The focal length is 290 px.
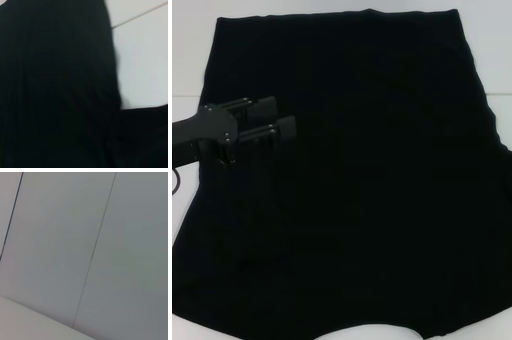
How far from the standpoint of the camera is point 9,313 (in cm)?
97.7

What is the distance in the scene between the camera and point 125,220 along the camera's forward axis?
3.157 ft

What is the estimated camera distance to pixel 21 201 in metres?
1.142

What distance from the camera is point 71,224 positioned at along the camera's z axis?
1048 mm

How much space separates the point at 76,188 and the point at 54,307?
436 mm

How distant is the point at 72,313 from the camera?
3.363 feet

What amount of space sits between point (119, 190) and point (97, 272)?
28.5 centimetres

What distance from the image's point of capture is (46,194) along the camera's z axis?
43.27 inches

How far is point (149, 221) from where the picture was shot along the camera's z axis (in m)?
0.927

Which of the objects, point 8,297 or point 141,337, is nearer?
point 141,337

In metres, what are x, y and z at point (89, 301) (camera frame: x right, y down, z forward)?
(0.019, 0.156, 0.999)

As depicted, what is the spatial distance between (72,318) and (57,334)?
12.8 cm

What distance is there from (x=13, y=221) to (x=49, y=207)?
0.167 metres

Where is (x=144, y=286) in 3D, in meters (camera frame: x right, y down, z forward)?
(0.192, 0.097, 0.918)

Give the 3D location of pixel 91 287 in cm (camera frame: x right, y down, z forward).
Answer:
(2.5, 10.8, 99.9)

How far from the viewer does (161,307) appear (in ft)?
2.921

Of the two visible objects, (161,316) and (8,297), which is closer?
(161,316)

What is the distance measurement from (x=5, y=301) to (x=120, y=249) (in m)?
0.478

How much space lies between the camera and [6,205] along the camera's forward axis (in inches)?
44.09

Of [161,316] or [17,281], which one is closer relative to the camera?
[161,316]

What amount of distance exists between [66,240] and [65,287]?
0.167 m
